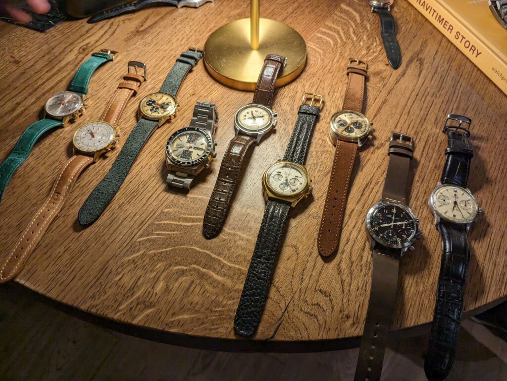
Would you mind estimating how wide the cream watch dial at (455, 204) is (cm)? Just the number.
3.8
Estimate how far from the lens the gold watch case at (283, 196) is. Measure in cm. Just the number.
46.5
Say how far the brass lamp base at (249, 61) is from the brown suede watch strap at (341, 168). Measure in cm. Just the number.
14.7
